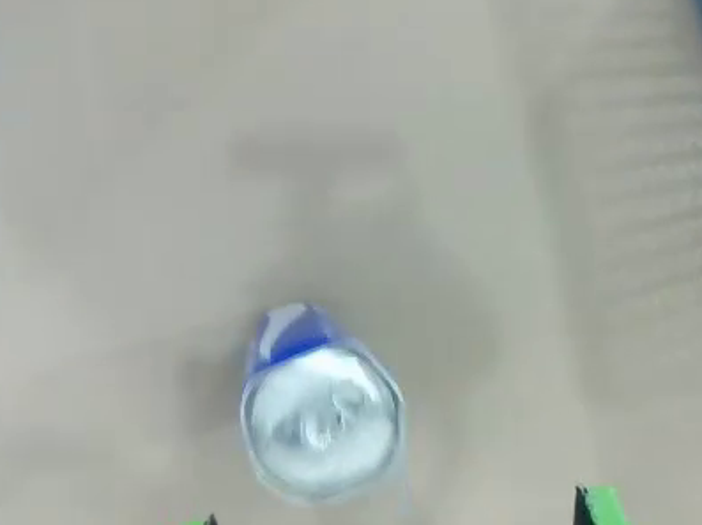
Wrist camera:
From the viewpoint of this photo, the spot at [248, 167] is 309 mm away.
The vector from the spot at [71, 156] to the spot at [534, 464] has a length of 298 mm.
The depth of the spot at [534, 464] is 339 mm.
